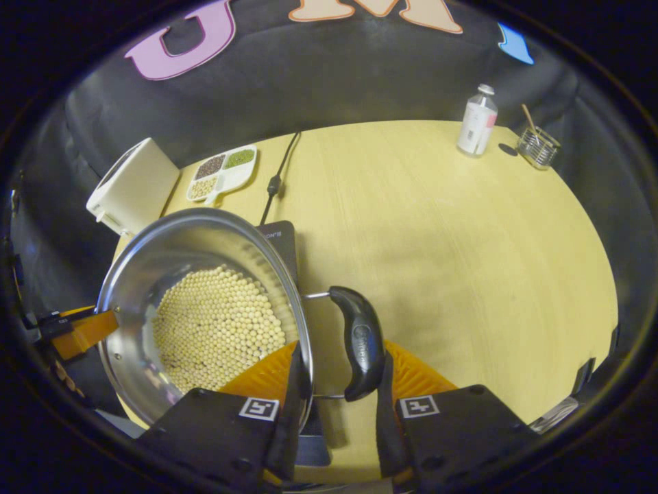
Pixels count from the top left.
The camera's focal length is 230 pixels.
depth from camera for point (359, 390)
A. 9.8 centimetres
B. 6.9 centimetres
A
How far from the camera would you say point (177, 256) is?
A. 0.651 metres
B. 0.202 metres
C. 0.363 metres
B
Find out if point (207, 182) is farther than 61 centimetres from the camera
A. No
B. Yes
A
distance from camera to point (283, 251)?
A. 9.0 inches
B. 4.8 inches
A
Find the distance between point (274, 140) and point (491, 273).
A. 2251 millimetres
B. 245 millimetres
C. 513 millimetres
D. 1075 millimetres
C
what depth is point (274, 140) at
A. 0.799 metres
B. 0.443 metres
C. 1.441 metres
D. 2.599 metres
B
